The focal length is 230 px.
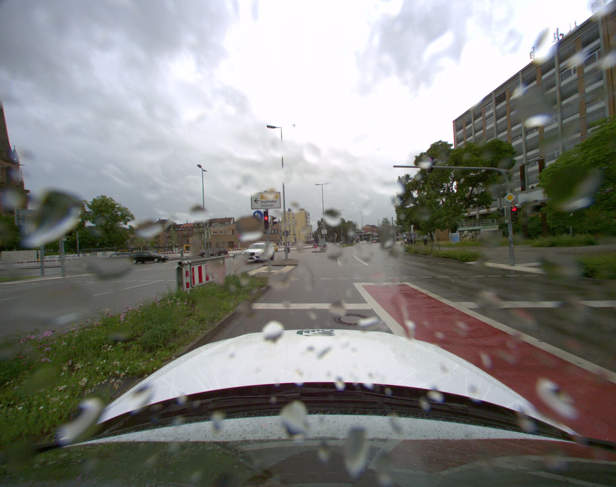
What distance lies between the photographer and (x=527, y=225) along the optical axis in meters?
31.9

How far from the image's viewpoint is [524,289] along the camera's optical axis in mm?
6891

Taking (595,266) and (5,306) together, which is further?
(595,266)

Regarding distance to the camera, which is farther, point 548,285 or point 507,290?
point 548,285

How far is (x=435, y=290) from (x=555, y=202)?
13.1 meters

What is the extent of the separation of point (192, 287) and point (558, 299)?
9.27 metres

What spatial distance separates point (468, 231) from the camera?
113ft

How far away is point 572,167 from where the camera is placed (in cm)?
1262

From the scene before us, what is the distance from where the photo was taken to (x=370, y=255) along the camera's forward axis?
27.2 metres

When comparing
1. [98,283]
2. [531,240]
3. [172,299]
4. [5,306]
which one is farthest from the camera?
[531,240]

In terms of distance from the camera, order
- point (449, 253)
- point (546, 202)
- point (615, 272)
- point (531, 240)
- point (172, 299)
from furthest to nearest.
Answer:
1. point (531, 240)
2. point (449, 253)
3. point (546, 202)
4. point (615, 272)
5. point (172, 299)

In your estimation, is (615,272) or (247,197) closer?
(615,272)

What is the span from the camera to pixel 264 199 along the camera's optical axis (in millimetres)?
13238

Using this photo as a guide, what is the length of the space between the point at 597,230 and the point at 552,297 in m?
38.3

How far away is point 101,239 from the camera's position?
72.7 meters

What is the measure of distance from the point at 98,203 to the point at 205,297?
93.9m

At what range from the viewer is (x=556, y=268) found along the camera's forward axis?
935 centimetres

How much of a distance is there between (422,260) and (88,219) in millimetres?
95842

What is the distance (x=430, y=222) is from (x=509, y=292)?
1539 cm

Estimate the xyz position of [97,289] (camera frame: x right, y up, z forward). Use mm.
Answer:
(-8052, -1763, 8653)

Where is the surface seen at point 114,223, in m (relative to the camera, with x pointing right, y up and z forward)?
(-65.18, 5.89, 75.80)

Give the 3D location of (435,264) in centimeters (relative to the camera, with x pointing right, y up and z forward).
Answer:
(775, -140, 1451)

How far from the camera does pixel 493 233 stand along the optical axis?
31060mm
